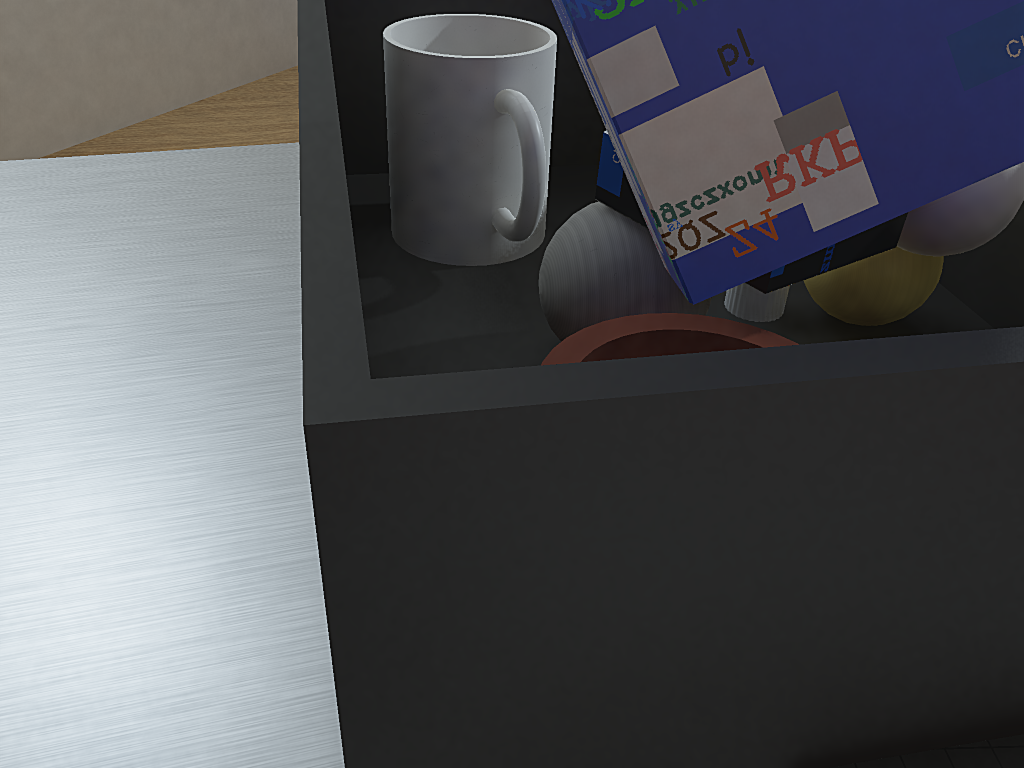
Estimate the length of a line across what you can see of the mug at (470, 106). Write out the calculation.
Physical size ≈ 12.3 cm
Opposite edges: (470, 14), (470, 265)
Size in pixels = 265 − 14 = 251 px
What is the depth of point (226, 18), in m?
3.370
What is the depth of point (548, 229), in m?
0.465
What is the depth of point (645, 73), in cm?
19.7
